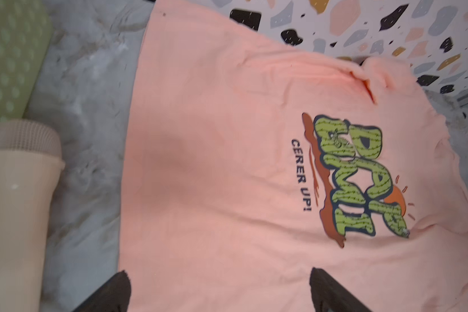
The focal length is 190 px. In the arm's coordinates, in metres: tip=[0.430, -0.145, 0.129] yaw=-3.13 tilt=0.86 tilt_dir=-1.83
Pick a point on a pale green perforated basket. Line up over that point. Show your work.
Pale green perforated basket: pixel (1, 26)
Spot straight below the gripper: (184, 266)
Error right in the picture ≈ -0.164 m
Error up in the picture ≈ 0.173 m
Picture right, in the arm's axes = (cos(yaw), sin(yaw)) = (cos(-3.13), sin(-3.13)) = (-1.000, -0.012)
Picture up, in the arm's axes = (-sin(yaw), cos(yaw)) = (0.012, -1.000)
Move = error right × picture right + error up × picture up = -0.164 × (-1.000, -0.012) + 0.173 × (0.012, -1.000) = (0.166, -0.171) m
Target = tip + move = (0.430, -0.145) + (0.166, -0.171) = (0.596, -0.316) m
Length of the move = √(0.166² + (-0.171)²) = 0.238 m
Lined up already (within 0.02 m)? 0.238 ≥ 0.02, so no
